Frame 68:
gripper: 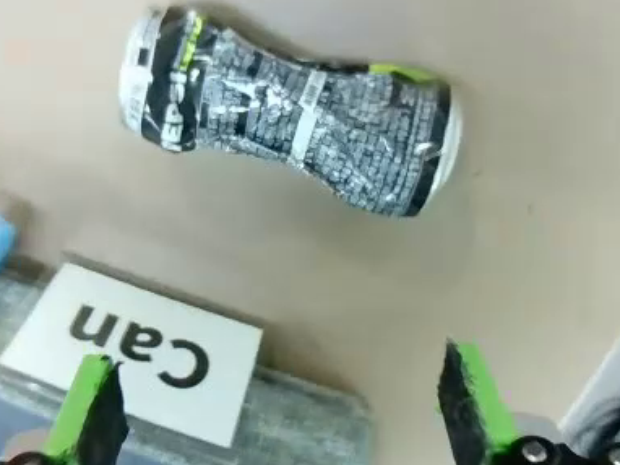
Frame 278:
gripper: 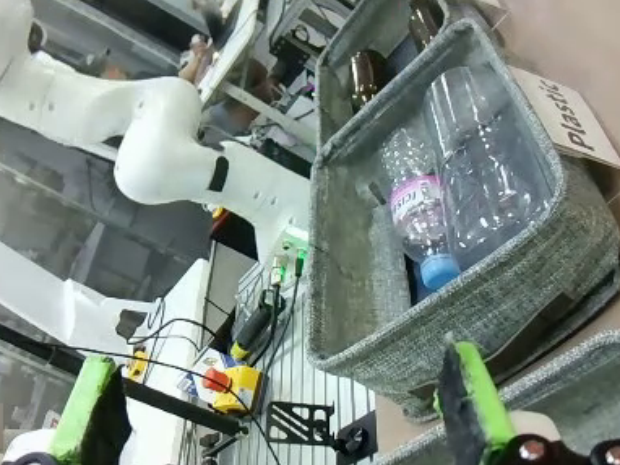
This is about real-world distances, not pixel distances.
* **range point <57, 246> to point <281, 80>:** 79.0 inches.
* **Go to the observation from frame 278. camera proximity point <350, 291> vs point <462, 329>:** Point <462, 329>.
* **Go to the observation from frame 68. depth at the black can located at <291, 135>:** 9.0 inches.
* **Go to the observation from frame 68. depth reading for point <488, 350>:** 12.2 inches.
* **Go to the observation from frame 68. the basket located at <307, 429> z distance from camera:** 10.8 inches.
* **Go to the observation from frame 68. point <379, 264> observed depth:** 11.5 inches.
